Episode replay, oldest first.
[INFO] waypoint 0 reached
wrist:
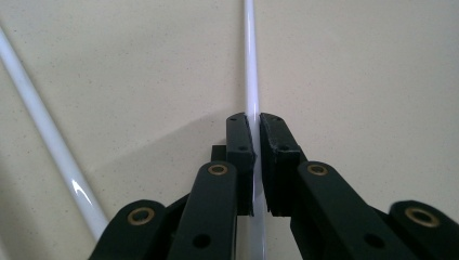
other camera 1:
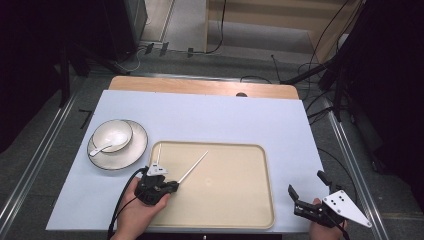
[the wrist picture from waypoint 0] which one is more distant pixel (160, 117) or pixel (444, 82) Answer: pixel (444, 82)
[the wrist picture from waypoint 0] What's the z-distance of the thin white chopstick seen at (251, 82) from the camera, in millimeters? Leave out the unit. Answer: 127
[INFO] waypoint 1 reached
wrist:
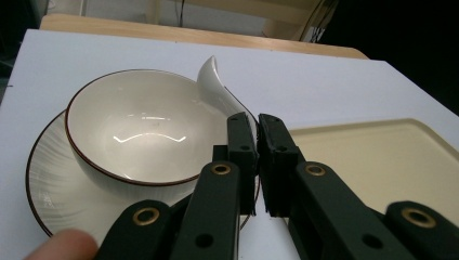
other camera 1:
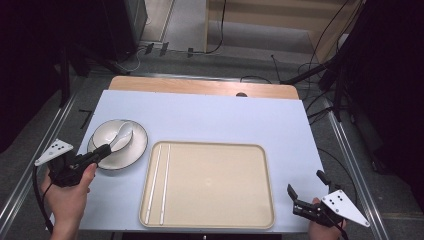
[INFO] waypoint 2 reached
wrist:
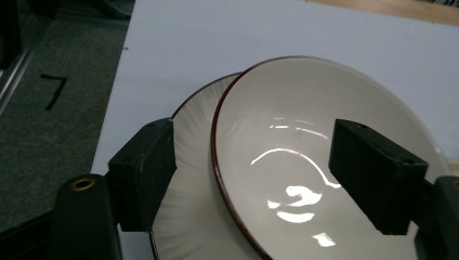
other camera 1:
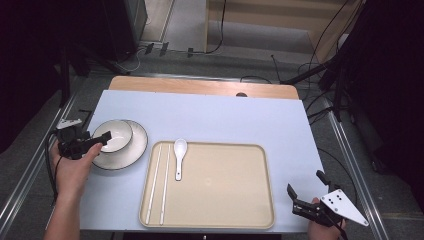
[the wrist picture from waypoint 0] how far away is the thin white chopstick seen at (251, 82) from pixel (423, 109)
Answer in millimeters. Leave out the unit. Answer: 121
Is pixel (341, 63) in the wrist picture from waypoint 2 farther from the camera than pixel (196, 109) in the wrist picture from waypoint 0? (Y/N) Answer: Y.
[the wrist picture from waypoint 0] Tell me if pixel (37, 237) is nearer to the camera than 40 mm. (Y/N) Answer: N.
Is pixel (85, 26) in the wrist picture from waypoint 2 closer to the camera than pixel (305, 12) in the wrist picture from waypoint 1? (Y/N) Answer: Y.
